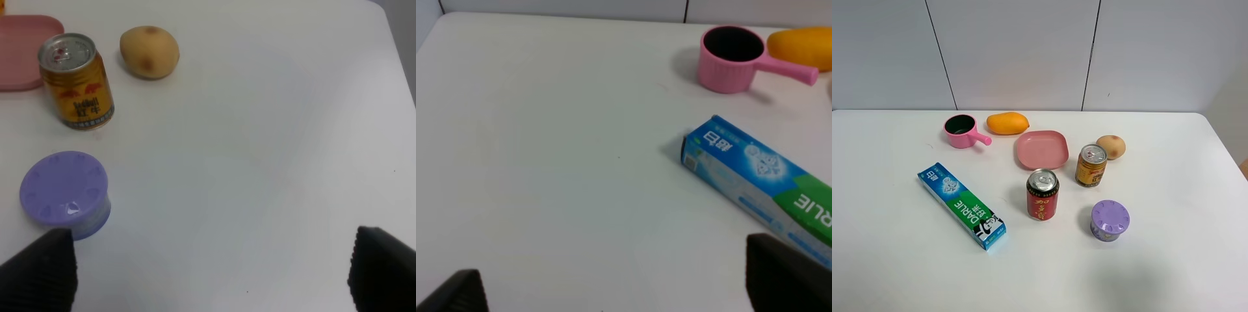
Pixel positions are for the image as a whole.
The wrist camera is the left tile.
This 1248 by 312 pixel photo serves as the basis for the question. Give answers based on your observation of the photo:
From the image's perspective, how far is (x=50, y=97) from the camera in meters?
0.444

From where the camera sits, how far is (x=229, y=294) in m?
0.333

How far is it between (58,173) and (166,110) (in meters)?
0.198

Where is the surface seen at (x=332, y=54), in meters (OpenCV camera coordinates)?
(0.229, -0.167, 0.604)

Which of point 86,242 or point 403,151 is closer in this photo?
point 86,242

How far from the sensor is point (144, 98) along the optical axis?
523mm

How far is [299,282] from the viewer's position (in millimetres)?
341

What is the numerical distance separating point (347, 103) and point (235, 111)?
7.07 inches

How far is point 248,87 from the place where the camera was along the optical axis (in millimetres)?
545

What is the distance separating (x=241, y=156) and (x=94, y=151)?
0.205 m

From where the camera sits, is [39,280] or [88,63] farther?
[88,63]

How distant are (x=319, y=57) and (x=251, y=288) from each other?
0.435 meters

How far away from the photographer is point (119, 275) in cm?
34.5

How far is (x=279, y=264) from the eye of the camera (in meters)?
0.352

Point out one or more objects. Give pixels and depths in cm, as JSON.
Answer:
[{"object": "purple-lidded tub", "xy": [64, 192], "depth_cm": 34.5}]

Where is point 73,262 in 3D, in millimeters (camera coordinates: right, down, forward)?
(-47, 41, 114)

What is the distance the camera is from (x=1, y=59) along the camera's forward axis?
1.838 ft

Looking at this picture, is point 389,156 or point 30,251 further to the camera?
point 389,156
